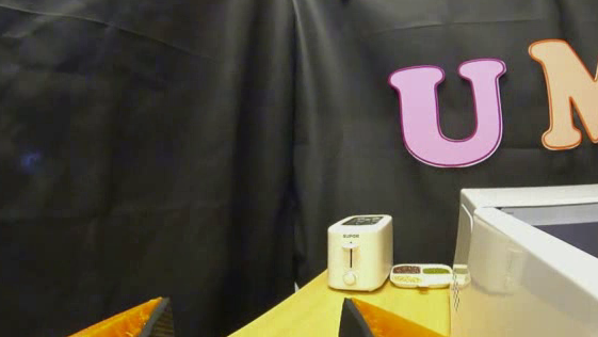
Work out how far the small tray located at <421, 276> is from point <78, 96>. I need it in centimetres. Leave out the unit.
77.8

What's the distance to the small tray located at <421, 276> from the camera position? I need it in centimetres. Leave out the unit.
70.2

How far does the camera sit from point <196, 17>? I need it in centimetres. Leave out the unit.
65.0

Pick the farther one: the toaster located at <359, 251> or point <29, 257>.
toaster located at <359, 251>

Compute the norm of the vector from point <504, 19> to the toaster located at <359, 251>. I need it in centimetres. Leave out the unit.
73.6

Which of point <78, 96> or point <6, 215> is the shorter distance from the camera?
point <6, 215>

Give the range difference of point <287, 258> relative to point <224, 46>. I need it in centimetres. Leave out the unit.
21.3

Camera distance of point <504, 19>? I need it in centimetres. Leave out the unit.
68.0

